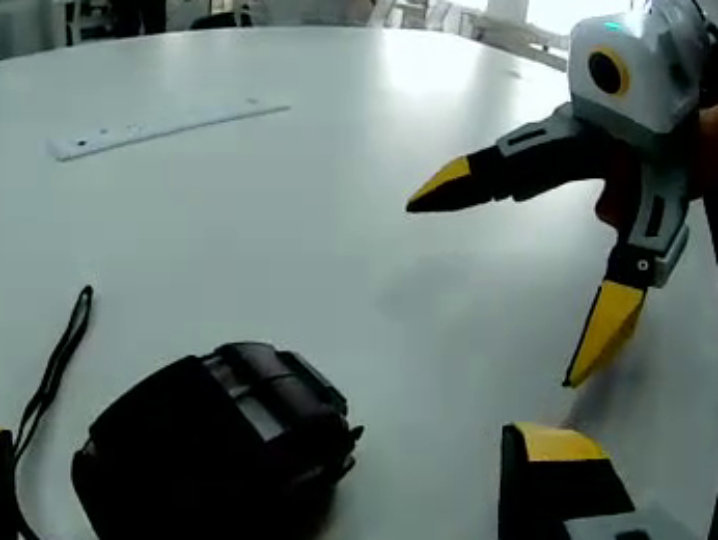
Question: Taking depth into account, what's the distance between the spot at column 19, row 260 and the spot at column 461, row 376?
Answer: Approx. 27.9 centimetres.

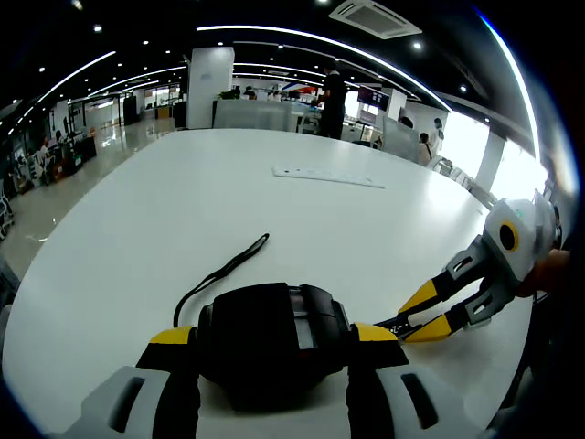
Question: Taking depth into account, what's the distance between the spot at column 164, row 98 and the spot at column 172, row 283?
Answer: Approx. 633.4 centimetres.

